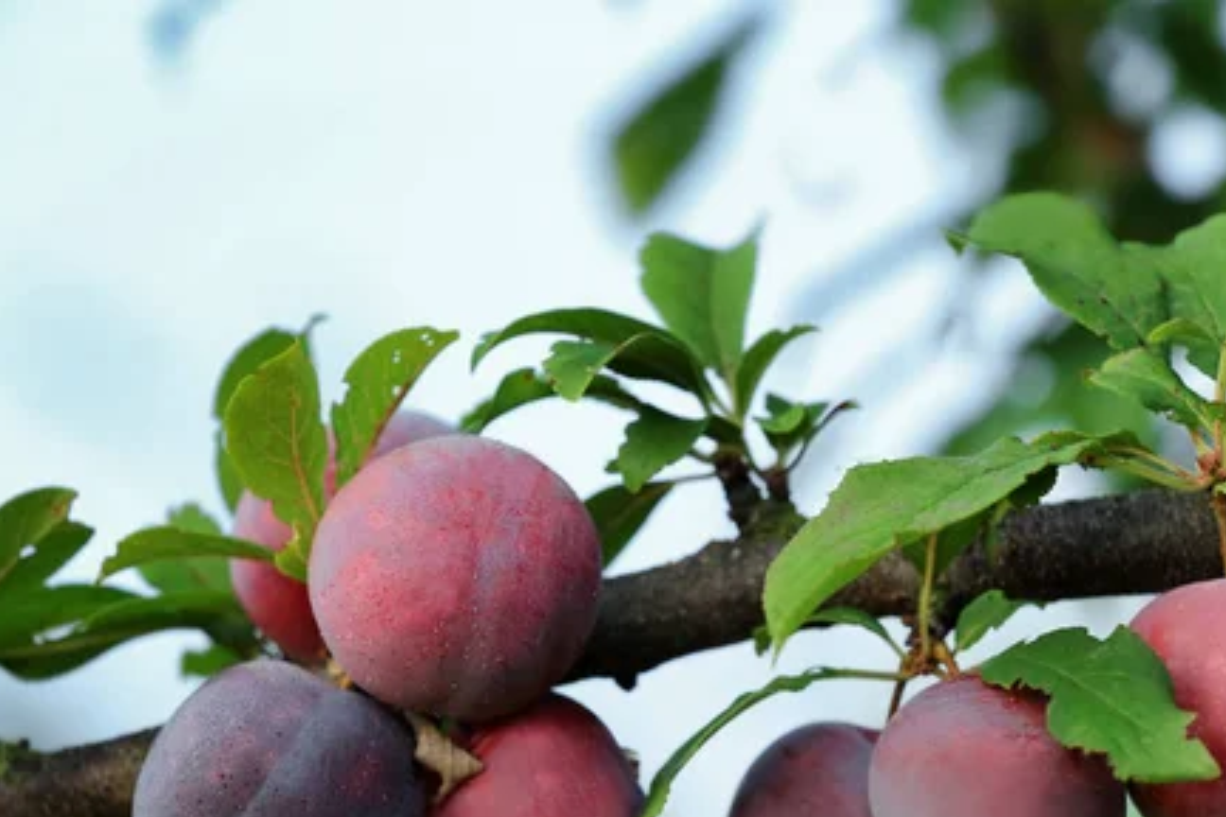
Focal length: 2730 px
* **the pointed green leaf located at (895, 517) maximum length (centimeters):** 5.4
